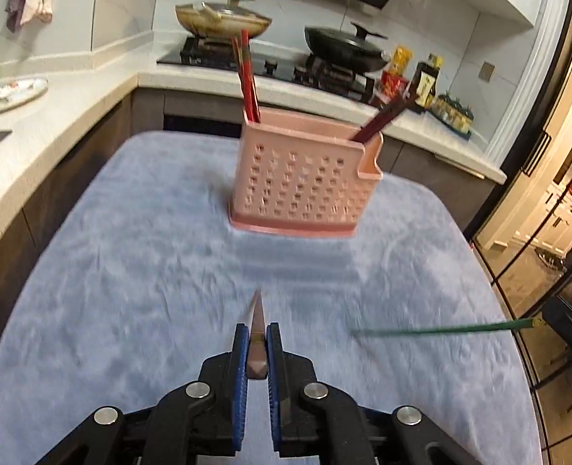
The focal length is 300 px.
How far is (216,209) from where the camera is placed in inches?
15.95

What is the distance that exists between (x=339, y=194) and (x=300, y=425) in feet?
1.104

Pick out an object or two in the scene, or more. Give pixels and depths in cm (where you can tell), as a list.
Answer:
- brown chopstick (256, 327)
- long green rod (443, 330)
- pink utensil holder (300, 181): 35.2 cm
- blue-covered desk (110, 278): 27.9 cm

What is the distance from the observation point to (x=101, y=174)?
40.4cm

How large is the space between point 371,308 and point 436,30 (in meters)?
1.445

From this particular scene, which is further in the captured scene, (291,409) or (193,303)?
(193,303)

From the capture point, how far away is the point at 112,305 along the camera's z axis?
0.258 meters

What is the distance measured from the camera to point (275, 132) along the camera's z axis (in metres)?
0.303

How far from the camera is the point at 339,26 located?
1.077 metres

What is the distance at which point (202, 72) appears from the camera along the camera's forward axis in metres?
0.707

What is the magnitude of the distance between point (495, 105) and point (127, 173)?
1.376 meters

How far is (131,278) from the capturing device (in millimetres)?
288

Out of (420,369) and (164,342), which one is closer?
(164,342)

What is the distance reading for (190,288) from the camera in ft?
0.989

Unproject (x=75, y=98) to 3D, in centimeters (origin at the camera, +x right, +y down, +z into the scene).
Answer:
(-40.6, -27.8, 44.4)

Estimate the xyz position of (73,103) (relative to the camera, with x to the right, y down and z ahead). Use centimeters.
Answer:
(-38.9, -25.2, 42.2)

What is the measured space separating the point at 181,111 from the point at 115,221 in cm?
50.6

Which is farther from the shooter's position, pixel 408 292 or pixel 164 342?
pixel 408 292
